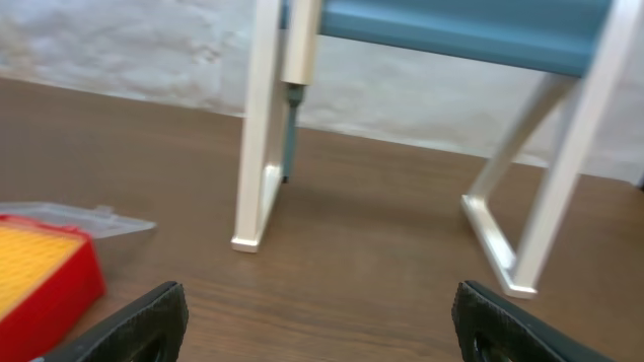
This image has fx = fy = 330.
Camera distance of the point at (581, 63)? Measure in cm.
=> 26 centimetres.
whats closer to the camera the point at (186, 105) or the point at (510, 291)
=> The point at (510, 291).
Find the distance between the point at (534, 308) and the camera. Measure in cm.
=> 32 centimetres.
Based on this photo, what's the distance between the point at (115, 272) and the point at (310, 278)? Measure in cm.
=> 18 centimetres.
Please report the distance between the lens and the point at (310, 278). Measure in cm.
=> 32 centimetres.
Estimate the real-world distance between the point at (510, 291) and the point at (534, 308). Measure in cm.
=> 3 centimetres.
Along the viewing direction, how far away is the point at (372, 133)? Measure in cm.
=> 62 centimetres.
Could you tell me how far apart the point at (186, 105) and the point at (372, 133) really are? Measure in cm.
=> 36 centimetres.
